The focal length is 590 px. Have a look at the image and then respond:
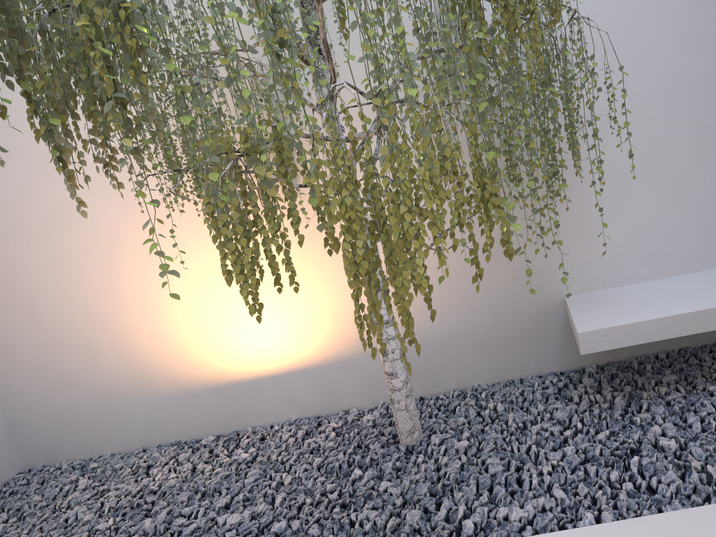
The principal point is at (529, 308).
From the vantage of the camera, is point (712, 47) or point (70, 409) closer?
point (712, 47)

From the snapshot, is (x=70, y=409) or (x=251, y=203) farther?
(x=70, y=409)

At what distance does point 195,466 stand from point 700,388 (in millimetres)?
2530

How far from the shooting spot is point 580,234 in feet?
10.2

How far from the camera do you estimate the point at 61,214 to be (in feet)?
9.95

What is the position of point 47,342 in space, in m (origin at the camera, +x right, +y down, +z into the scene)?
(-2.59, 0.18, 3.20)

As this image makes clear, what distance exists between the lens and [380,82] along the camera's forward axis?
1860mm

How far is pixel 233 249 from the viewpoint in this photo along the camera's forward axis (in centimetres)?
165

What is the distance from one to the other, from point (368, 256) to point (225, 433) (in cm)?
227

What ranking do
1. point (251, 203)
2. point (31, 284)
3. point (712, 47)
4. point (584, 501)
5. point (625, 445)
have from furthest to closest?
1. point (31, 284)
2. point (712, 47)
3. point (625, 445)
4. point (584, 501)
5. point (251, 203)

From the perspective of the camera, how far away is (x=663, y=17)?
2.85 meters

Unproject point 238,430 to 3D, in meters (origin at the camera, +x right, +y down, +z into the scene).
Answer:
(-1.61, 0.69, 3.34)

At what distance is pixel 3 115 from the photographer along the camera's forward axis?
5.17 ft

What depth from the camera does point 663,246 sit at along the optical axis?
10.2ft

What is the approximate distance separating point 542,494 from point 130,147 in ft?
5.42

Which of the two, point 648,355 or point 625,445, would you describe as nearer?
point 625,445

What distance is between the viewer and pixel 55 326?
10.4 ft

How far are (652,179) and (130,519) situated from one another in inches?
113

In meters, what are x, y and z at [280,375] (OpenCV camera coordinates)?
(-1.35, 0.38, 3.27)

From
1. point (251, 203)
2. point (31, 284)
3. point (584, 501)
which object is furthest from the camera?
point (31, 284)

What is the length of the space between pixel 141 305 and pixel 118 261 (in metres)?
0.25

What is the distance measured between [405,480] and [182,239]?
5.96 ft

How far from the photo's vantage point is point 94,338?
3.20 metres
